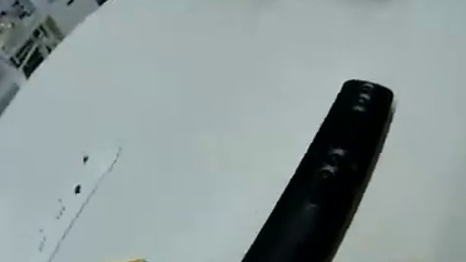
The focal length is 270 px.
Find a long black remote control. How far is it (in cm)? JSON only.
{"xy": [316, 192], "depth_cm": 14.6}
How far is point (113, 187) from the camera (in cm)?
19.8
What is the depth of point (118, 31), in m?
0.398
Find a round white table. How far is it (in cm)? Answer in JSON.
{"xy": [170, 125], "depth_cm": 22.1}
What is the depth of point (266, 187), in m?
0.169
